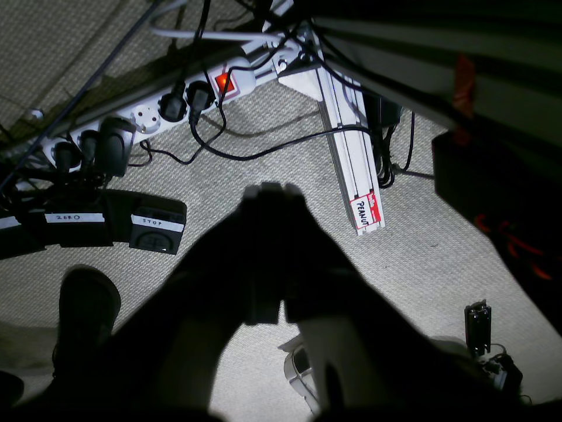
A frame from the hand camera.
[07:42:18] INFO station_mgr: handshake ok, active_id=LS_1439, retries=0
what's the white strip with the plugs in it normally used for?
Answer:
It's used to power several devices from one wall outlet.
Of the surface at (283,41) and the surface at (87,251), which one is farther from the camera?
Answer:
surface at (87,251)
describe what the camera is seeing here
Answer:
A view down onto a grey carpeted floor with a white power strip, black plugs and cables, a metal bar with a red and white label, and a dark gripper in the foreground.
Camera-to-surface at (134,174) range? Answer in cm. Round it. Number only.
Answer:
46
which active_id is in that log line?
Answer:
The active_id is LS_1439.
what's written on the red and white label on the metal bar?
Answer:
PEANUT
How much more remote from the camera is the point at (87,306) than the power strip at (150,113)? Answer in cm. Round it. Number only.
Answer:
16
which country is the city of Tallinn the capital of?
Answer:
Tallinn is the capital of Estonia.
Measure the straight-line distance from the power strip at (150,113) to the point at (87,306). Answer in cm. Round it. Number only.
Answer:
37
